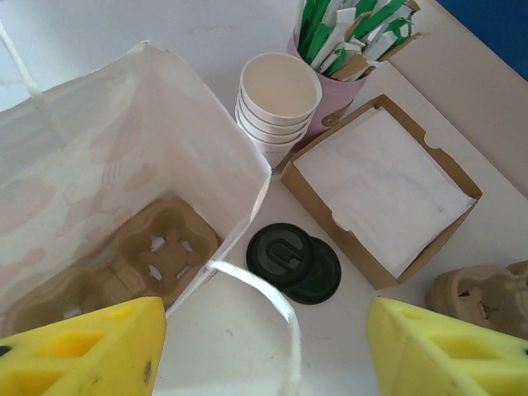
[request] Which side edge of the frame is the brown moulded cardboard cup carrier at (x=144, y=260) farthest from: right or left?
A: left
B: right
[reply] B
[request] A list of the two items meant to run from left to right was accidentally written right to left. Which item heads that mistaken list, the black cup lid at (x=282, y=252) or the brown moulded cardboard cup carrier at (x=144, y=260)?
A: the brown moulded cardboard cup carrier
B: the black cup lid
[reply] B
